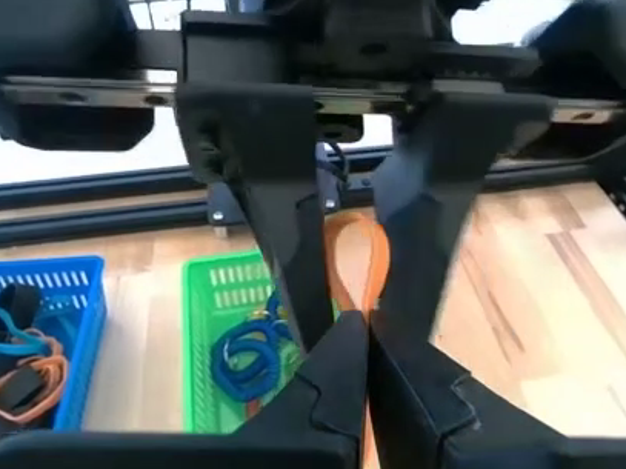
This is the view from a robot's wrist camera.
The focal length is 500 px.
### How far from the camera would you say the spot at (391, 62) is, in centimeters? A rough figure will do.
Roughly 13 cm

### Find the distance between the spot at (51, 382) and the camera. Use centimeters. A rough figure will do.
Roughly 34 cm

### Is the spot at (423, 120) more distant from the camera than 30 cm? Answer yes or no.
No

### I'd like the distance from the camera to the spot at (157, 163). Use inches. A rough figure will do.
Roughly 21 in

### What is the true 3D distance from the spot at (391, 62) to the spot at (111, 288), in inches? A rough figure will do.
Roughly 15 in

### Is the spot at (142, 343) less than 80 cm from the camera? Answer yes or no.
Yes

